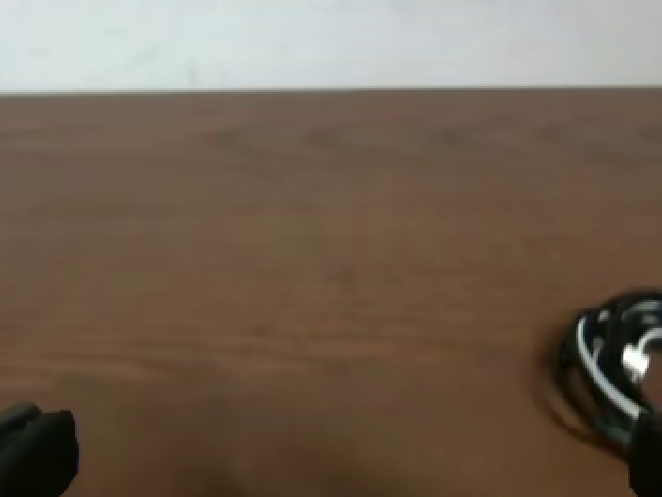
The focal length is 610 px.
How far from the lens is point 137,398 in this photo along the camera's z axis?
312mm

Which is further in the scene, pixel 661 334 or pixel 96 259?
pixel 96 259

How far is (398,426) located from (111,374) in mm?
150

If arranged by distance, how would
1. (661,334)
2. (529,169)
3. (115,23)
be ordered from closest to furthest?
(661,334)
(529,169)
(115,23)

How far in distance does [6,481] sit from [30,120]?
1.729 feet

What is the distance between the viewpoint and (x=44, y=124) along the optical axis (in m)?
0.530

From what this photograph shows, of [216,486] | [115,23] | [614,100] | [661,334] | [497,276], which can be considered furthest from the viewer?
[614,100]

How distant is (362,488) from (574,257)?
0.223 m

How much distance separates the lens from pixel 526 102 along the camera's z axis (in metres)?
0.593

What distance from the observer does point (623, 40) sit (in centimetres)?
60.4

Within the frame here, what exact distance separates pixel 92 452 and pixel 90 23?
0.416m

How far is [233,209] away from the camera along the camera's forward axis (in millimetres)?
440

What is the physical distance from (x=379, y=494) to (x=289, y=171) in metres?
0.273

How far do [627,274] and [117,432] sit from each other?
0.319 m

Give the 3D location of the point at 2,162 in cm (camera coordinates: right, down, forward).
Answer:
(-25.6, -6.8, 48.2)

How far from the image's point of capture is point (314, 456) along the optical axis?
0.287 metres

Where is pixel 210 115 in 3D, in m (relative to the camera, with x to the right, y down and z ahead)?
(-0.108, -0.121, 0.551)

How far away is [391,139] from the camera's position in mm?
526

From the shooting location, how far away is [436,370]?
32.8 centimetres

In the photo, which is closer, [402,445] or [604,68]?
[402,445]

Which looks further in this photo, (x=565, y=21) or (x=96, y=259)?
(x=565, y=21)

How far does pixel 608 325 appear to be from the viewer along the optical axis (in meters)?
0.311

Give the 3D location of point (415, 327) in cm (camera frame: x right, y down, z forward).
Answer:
(4.9, 4.5, 35.3)
